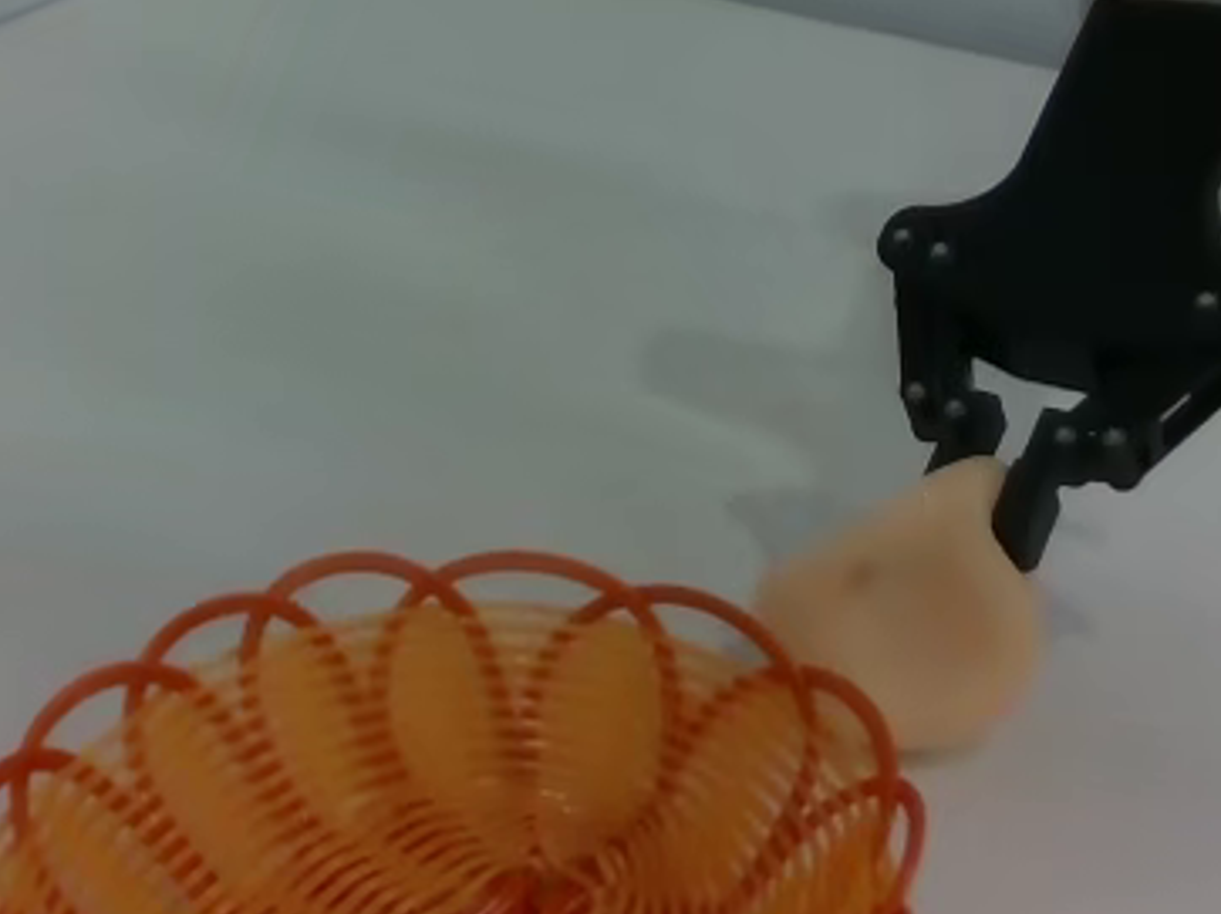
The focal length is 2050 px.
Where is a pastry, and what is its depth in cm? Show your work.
Pixel: (905, 615)
Edges: (865, 518), (994, 728)
Size in the image = sqrt((994 - 865)**2 + (728 - 518)**2) = 246 px
Physical size ~ 5.1 cm
Depth = focal length * physical size / size in the image = 2050 * 5.1 / 246 = 42.5 cm
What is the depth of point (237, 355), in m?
0.568
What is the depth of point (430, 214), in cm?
67.8
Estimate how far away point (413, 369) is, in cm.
57.4
